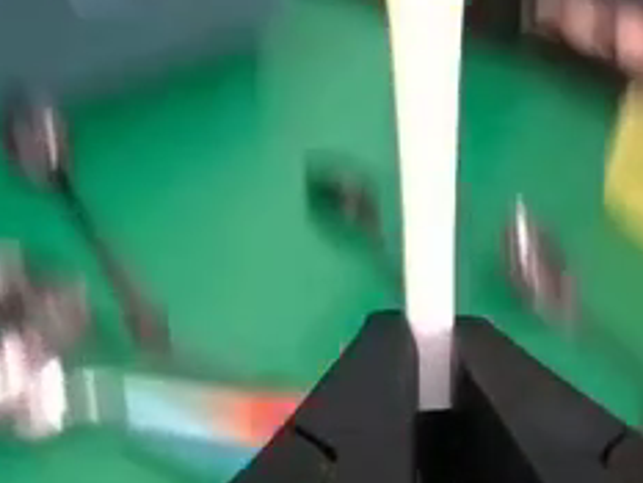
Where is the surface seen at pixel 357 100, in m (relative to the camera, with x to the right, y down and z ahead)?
(0.024, -0.095, 0.601)

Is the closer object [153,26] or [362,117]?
[153,26]

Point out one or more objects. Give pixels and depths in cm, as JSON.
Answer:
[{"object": "pale metal stretch", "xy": [423, 346], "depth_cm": 9.8}]

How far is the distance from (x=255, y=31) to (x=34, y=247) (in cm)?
24.3

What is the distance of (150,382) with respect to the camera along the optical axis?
0.387 m

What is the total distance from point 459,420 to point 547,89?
2.047 feet

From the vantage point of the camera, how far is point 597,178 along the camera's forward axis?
60.4 centimetres

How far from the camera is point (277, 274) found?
0.459 metres

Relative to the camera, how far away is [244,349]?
1.367 feet

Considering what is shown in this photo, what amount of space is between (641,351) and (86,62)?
1.130 feet

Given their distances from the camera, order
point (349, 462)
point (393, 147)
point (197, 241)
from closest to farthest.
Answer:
1. point (349, 462)
2. point (197, 241)
3. point (393, 147)

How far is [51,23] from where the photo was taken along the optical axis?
18.05 inches

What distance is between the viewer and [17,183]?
461mm

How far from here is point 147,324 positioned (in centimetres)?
41.2

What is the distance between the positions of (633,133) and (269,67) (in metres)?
0.242

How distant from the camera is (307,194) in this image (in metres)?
0.514

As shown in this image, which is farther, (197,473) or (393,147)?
(393,147)

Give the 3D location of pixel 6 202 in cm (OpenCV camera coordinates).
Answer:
(-15.7, -2.0, 44.9)
